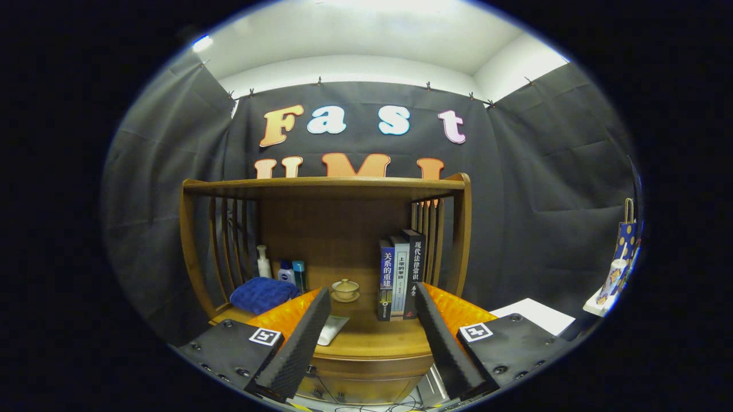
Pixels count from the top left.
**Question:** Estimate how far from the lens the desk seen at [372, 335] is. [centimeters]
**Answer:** Roughly 36.8 centimeters from the viewpoint.

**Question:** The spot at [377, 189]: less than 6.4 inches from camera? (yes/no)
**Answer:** No

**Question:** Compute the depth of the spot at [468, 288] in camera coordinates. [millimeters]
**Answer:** The spot at [468, 288] sits about 963 millimeters away.

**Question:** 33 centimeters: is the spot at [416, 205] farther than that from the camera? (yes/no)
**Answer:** Yes

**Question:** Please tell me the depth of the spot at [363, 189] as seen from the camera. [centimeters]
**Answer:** I'd say 32.5 centimeters.

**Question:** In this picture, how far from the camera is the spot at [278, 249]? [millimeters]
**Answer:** About 620 millimeters from the camera.

